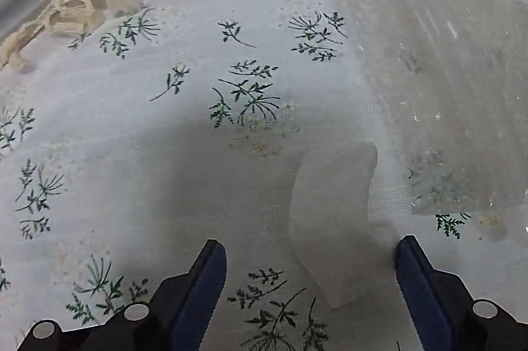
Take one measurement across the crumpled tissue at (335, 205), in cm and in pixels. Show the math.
Physical size ≈ 7.1 cm
Endpoints: (320, 147), (360, 294)
Apparent size = √((360 - 320)² + (294 - 147)²) = 152 px
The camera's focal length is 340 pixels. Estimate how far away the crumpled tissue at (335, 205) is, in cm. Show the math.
Distance from the camera = focal length × physical size / apparent size = 340 × 7.1 / 152 = 15.9 cm
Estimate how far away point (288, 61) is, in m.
0.185
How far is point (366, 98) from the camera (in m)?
0.178
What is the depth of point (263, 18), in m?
0.198
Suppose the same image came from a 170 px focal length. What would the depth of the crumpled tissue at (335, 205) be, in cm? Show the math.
Distance from the camera = focal length × physical size / apparent size = 170 × 7.1 / 152 = 7.9 cm
